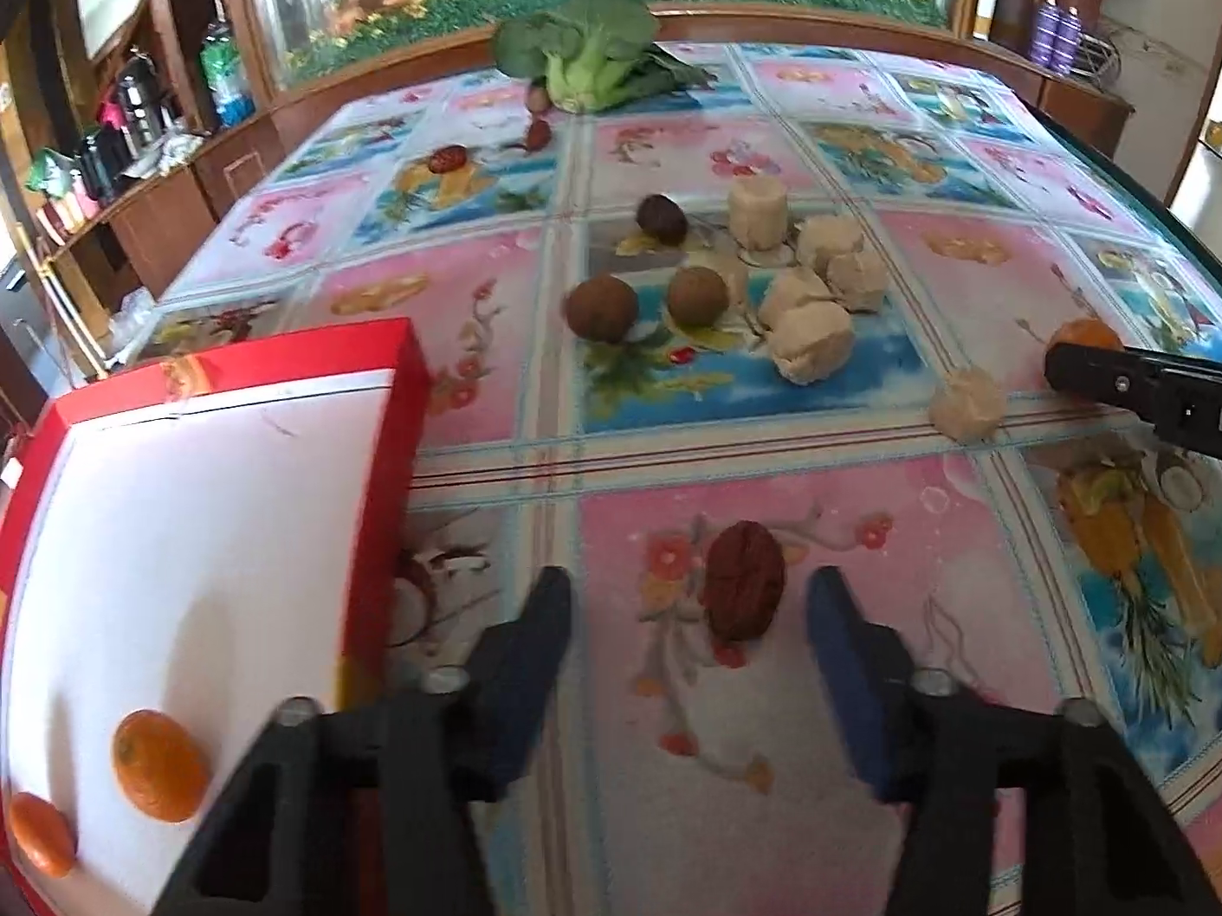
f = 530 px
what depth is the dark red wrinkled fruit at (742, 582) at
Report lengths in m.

Measured from the camera, the dark red wrinkled fruit at (742, 582) is 0.12 meters away.

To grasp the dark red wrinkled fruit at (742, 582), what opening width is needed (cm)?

The true width of the dark red wrinkled fruit at (742, 582) is 2 centimeters.

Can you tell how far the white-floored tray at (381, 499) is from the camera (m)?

The white-floored tray at (381, 499) has a depth from the camera of 0.13 meters.

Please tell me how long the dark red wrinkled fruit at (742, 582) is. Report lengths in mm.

End to end, the dark red wrinkled fruit at (742, 582) spans about 31 millimeters.

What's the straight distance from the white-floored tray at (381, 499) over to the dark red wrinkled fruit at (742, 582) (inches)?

Going straight from the white-floored tray at (381, 499) to the dark red wrinkled fruit at (742, 582) covers 4 inches.

